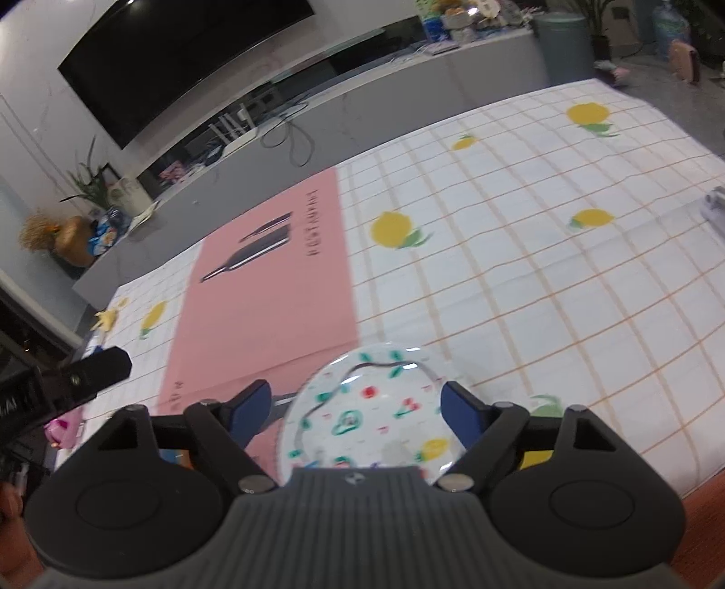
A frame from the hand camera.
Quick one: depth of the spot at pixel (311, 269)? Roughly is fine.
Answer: About 39 centimetres
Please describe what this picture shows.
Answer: A black gripper is positioned above a table on which a patterned round plate and a pink mat rest on a checked cloth decorated with lemons.
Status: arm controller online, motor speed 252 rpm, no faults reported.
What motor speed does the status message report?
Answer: 252 rpm
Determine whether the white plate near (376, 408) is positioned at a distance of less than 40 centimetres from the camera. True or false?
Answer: True
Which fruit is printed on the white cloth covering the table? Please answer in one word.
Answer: Lemon
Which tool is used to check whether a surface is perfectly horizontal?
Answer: A spirit level
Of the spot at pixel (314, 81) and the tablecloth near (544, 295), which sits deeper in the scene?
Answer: The spot at pixel (314, 81)
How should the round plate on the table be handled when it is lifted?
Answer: It should be gripped gently by its rim and kept level.
